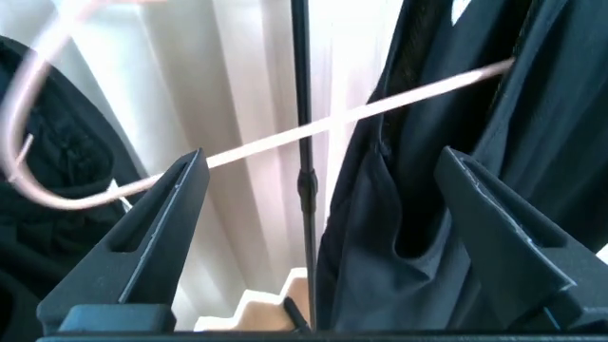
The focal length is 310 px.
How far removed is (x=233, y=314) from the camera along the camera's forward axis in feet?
3.856

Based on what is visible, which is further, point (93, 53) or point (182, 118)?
point (182, 118)

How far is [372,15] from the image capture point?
66.0cm

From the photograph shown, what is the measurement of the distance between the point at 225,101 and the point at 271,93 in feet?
0.315

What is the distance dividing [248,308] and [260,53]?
970 millimetres

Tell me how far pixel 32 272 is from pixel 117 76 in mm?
365

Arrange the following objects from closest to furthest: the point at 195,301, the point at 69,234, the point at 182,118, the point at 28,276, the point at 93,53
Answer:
the point at 28,276
the point at 69,234
the point at 93,53
the point at 182,118
the point at 195,301

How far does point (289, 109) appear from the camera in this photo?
0.700 meters

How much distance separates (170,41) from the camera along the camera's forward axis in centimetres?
51.8

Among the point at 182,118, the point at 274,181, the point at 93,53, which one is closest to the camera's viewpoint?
the point at 93,53

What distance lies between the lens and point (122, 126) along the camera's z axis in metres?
0.553

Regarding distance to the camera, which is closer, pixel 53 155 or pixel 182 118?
pixel 53 155

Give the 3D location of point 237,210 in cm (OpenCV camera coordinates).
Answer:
(-16.8, 10.6, 82.3)

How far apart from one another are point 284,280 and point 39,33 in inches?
41.70

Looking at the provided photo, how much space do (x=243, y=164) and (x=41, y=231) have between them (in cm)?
49.9

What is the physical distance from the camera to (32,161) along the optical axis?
0.345 metres

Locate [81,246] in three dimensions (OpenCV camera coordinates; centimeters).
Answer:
(-22.4, 7.8, 31.4)

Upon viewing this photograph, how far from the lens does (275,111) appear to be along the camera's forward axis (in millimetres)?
685

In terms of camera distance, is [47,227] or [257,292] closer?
[47,227]

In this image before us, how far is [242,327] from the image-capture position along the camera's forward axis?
1139 mm

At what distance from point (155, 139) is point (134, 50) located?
166 millimetres

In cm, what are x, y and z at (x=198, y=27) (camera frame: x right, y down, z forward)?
(-17.3, -24.4, 52.4)

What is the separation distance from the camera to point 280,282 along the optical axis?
1222 mm
